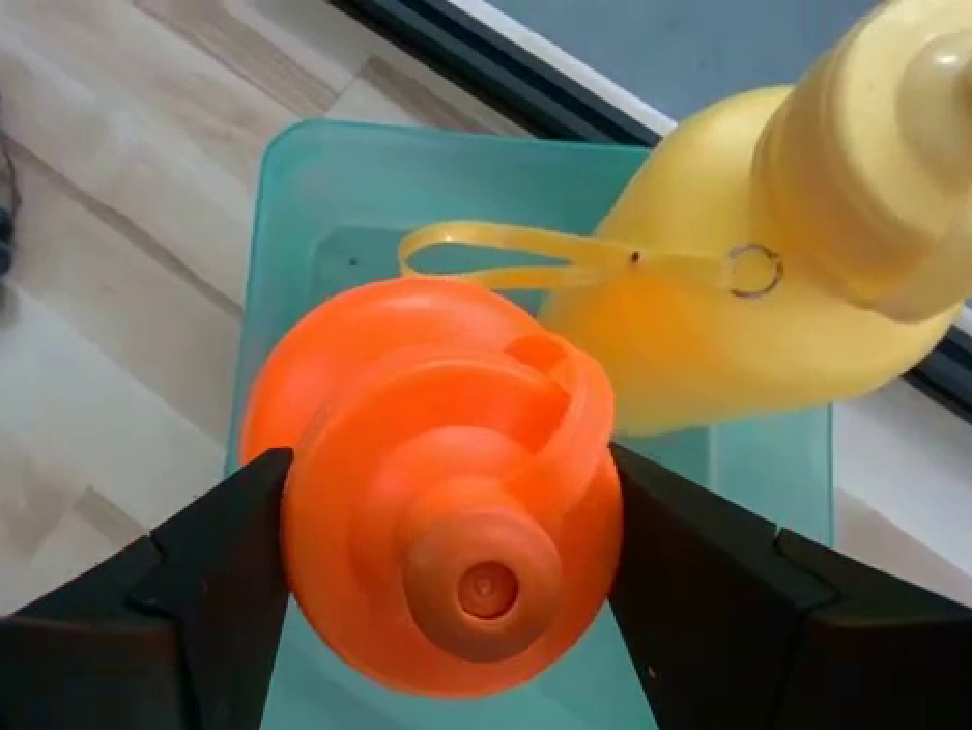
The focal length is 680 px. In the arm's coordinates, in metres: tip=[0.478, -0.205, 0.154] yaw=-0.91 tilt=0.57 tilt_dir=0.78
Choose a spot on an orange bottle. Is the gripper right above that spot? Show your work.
Orange bottle: pixel (438, 509)
Where the gripper would land: (456, 488)
Error right in the image ≈ -0.003 m
Error up in the image ≈ -0.004 m
Image right, in the arm's axes = (cos(yaw), sin(yaw)) = (cos(-0.91), sin(-0.91)) = (0.614, -0.790)
Image up, in the arm's axes = (-sin(yaw), cos(yaw)) = (0.790, 0.614)
Move = error right · image right + error up · image up = -0.003 · (0.614, -0.790) + (-0.004) · (0.790, 0.614) = (-0.005, 0.000) m
Goal = tip + move = (0.478, -0.205) + (-0.005, 0.000) = (0.473, -0.205) m
Distance to move = √((-0.005)² + 0.000²) = 0.005 m
Lined up (within 0.02 m)? 0.005 < 0.02, so yes
